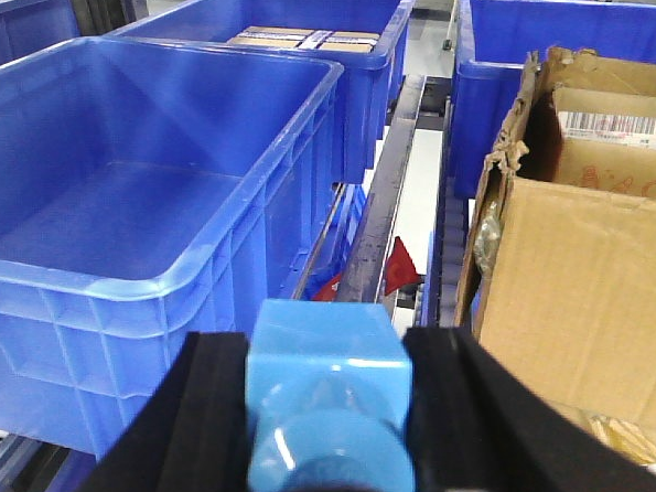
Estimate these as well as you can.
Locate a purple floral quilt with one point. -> not in this picture
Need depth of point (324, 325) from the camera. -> approximately 10.7 cm
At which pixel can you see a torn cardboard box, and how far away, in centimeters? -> (566, 285), 31.2 cm
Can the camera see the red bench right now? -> no
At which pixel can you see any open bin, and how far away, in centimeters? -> (136, 141), 68.3 cm
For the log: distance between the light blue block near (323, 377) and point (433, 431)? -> approximately 2.0 cm
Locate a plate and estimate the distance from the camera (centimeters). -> can't see any plate
